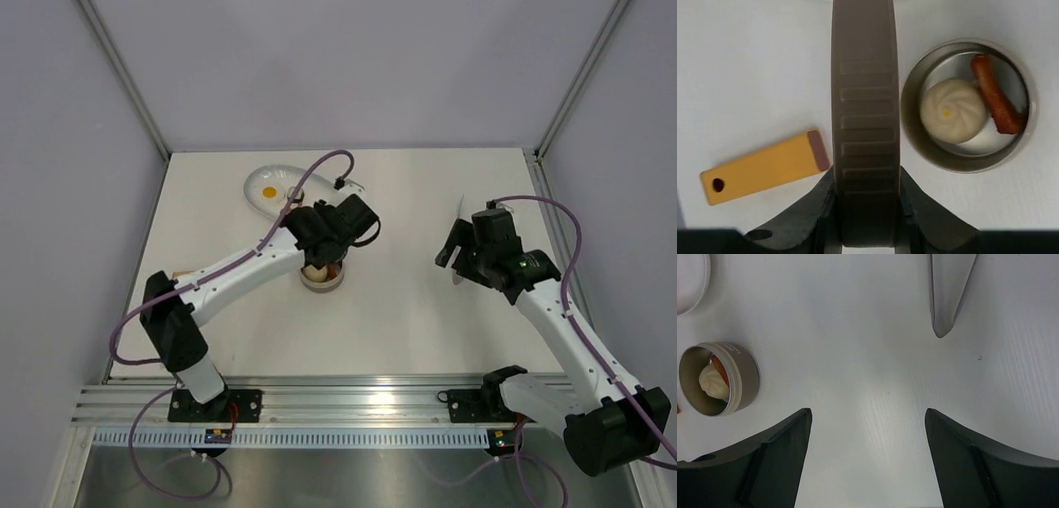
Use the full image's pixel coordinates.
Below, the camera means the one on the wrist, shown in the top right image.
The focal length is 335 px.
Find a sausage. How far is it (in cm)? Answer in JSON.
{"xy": [997, 94], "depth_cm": 27.4}
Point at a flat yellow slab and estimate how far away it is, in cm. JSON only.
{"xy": [763, 171], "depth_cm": 41.4}
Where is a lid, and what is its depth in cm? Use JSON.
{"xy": [865, 77], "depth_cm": 10.4}
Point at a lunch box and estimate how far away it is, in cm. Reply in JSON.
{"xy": [968, 162], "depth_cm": 30.7}
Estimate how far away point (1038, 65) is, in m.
0.29
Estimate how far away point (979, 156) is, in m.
0.31
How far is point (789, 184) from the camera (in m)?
0.43
